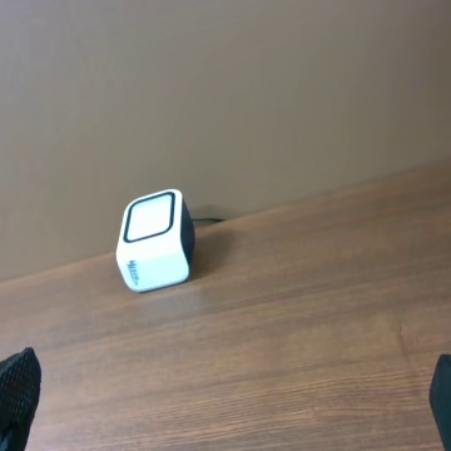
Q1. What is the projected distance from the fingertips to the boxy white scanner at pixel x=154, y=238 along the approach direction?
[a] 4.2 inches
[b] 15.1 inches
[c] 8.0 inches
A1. [b] 15.1 inches

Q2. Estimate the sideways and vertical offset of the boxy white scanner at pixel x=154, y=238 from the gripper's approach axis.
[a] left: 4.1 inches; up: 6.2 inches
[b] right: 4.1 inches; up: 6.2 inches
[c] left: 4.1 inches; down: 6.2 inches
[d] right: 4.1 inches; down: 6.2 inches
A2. [c] left: 4.1 inches; down: 6.2 inches

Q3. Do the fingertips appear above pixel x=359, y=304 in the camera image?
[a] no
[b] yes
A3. [a] no

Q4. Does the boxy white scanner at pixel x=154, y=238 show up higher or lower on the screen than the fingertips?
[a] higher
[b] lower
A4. [a] higher

